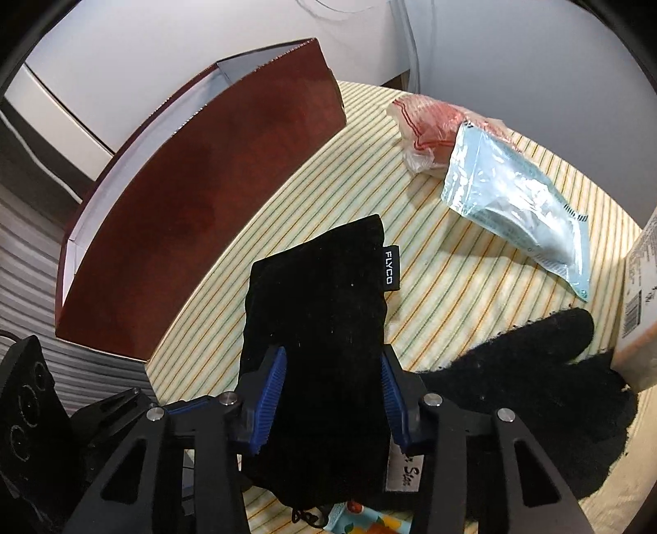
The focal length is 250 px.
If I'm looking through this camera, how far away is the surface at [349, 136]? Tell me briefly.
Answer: Close to 21.6 centimeters.
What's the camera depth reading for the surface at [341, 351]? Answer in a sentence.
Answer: The depth is 11.4 centimeters.
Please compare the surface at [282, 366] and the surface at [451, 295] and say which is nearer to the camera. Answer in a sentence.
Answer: The surface at [282, 366] is in front.
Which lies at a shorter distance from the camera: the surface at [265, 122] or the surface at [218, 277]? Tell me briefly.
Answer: Going with the surface at [265, 122].
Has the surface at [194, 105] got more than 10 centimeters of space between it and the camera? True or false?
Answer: True.
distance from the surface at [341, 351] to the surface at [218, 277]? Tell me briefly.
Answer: About 13.6 centimeters, straight-line.
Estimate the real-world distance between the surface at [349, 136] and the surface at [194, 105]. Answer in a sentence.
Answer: I'd say 21.8 centimeters.
